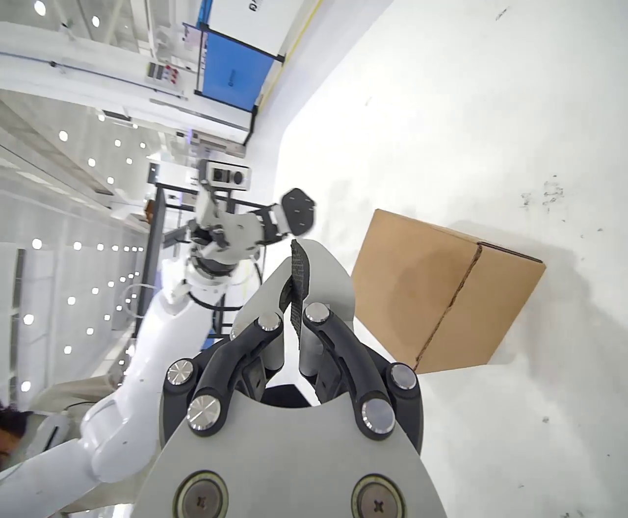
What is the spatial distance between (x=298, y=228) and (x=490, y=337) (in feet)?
0.670

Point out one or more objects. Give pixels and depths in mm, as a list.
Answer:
- carton [442, 298]: 124 mm

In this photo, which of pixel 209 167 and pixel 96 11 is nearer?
pixel 209 167

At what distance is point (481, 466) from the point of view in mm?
152

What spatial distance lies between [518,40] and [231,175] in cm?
31.8

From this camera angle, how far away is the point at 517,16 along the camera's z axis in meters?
0.163

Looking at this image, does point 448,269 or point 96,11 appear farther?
point 96,11

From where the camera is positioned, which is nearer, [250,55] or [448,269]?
[448,269]

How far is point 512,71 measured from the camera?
0.168 metres

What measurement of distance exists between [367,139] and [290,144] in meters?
0.336

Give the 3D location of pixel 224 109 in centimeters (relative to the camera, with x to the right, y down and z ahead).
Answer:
(-114.8, -202.4, 340.5)

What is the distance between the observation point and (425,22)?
0.254m

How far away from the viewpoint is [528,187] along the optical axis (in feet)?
0.508

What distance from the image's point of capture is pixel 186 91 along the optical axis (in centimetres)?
316.9

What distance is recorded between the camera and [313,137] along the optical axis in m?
0.500

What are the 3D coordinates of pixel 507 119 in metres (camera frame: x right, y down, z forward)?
(0.161, -0.101, 0.171)

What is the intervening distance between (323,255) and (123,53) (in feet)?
14.045

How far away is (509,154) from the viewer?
0.168m
